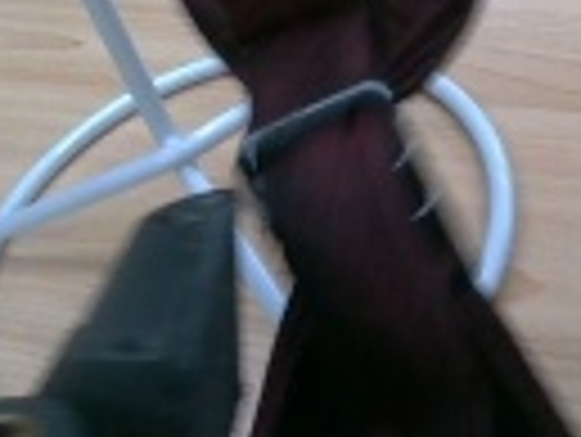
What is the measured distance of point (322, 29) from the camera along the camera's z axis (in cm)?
9.8

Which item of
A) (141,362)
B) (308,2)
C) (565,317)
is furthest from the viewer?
(565,317)

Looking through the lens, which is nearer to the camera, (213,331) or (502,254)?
(213,331)

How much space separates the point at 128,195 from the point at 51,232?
2.2cm

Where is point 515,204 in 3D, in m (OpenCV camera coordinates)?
(0.050, -0.003, 0.216)

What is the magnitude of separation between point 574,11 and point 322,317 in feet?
0.595

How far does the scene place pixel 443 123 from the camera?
0.236 m

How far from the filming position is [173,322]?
79 mm

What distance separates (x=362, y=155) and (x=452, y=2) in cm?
2.4

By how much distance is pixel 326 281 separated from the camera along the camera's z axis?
9.6 cm

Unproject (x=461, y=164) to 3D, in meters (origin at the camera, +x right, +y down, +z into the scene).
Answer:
(0.040, -0.013, 0.226)

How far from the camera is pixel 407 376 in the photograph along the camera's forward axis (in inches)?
3.76

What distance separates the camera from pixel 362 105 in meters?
0.096

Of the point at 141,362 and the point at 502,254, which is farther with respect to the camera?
the point at 502,254

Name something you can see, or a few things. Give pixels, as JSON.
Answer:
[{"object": "dark red bow tie", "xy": [371, 268]}]

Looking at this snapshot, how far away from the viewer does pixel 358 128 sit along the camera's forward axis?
0.314 ft

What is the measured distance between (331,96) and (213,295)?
0.024 meters

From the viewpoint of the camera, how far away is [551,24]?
0.822 ft
